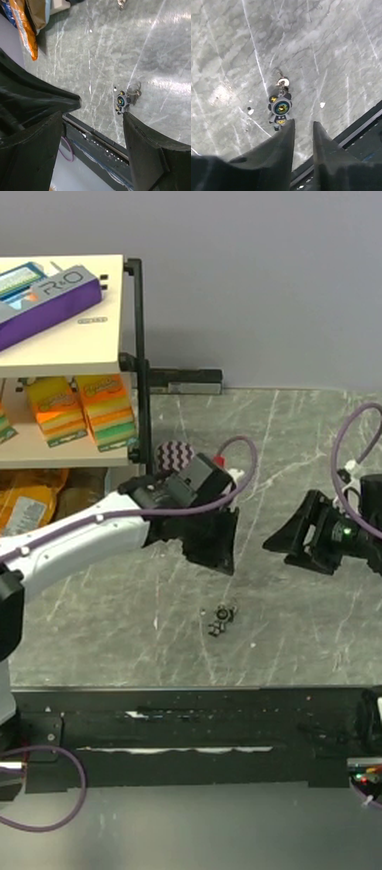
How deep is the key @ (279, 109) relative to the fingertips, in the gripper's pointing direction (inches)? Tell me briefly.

2.7 inches from the fingertips.

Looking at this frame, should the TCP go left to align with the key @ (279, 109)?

Yes.

